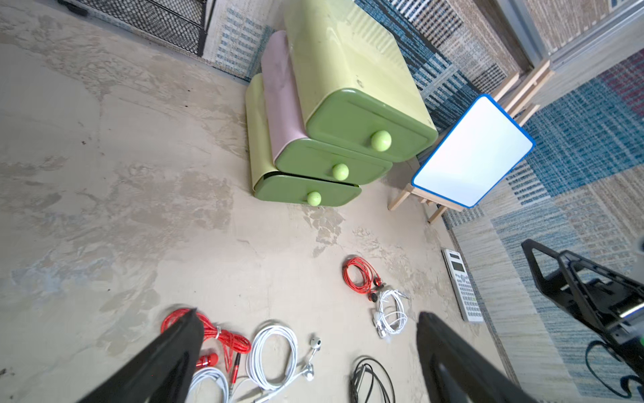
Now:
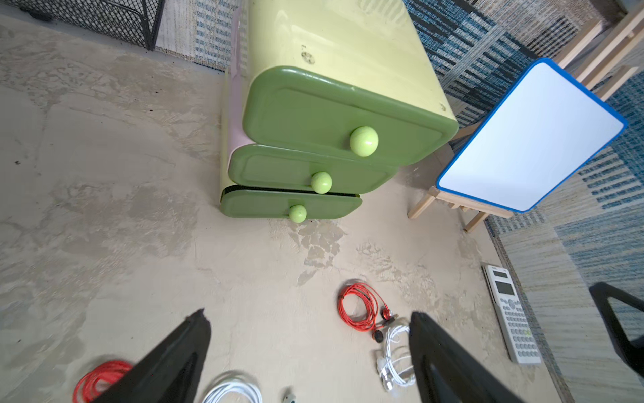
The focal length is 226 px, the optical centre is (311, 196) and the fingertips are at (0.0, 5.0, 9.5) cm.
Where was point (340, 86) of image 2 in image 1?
[378, 103]
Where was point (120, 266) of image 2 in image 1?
[178, 234]
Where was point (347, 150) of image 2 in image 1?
[367, 147]
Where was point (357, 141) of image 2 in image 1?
[378, 140]
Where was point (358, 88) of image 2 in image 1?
[387, 105]
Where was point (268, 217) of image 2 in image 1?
[287, 202]
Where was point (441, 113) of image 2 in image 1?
[429, 125]
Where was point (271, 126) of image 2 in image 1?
[324, 126]
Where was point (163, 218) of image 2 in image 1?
[206, 197]
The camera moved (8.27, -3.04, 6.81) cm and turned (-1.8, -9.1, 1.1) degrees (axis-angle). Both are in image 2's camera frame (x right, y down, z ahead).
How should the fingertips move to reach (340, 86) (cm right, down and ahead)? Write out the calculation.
Same point in image 1: (378, 103)
Lens distortion: small
Without the rotation = (378, 103) rotated by (1.8, 9.1, -1.1) degrees = (419, 87)
Parallax in x = 419 - 340 = 79 px
Pixels from centre = 419 - 311 = 108 px
Depth = (focal length × move right - pixels from centre × move ahead) / parallax = (226 × 8.27 - 108 × 6.81) / 79 = (1869.02 - 735.48) / 79 = 1133.54 / 79 = 14.3 cm
Right of the camera ≈ 1.9 cm
Down from the camera ≈ -6.5 cm
From the fingertips = (right, down, depth) - fingertips = (1.9, -6.5, 14.3) - (0.0, 5.0, 9.5) = (1.9, -11.5, 4.8) cm
Between the fingers? no
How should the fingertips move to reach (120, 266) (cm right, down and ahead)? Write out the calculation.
Same point in image 1: (178, 234)
Lens distortion: small
Without the rotation = (178, 234) rotated by (1.8, 9.1, -1.1) degrees = (224, 226)
Parallax in x = 224 - 120 = 104 px
Pixels from centre = 224 - 311 = -87 px
Depth = (focal length × move right - pixels from centre × move ahead) / parallax = (226 × 8.27 - (-87) × 6.81) / 104 = (1869.02 - (-592.47)) / 104 = 2461.49 / 104 = 23.7 cm
Right of the camera ≈ -20.1 cm
Down from the camera ≈ 6.9 cm
From the fingertips = (right, down, depth) - fingertips = (-20.1, 6.9, 23.7) - (0.0, 5.0, 9.5) = (-20.1, 1.9, 14.2) cm
Between the fingers? no
